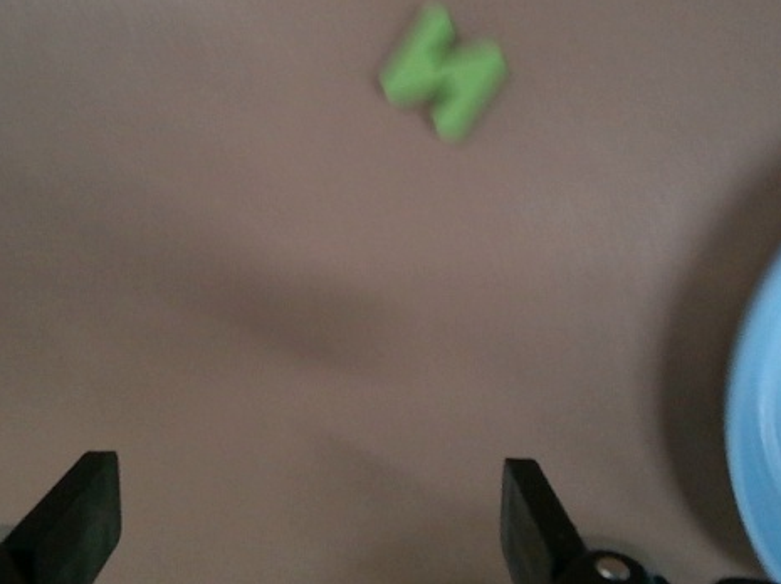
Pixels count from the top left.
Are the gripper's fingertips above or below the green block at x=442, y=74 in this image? The gripper's fingertips appear below the green block at x=442, y=74 in the image.
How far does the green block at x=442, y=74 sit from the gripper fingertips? Distance from the fingertips to the green block at x=442, y=74: 13.4 cm.
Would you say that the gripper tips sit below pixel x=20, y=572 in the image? No.
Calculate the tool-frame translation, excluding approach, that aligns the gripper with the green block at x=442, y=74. It's 4.0 cm to the right and 11.3 cm up.
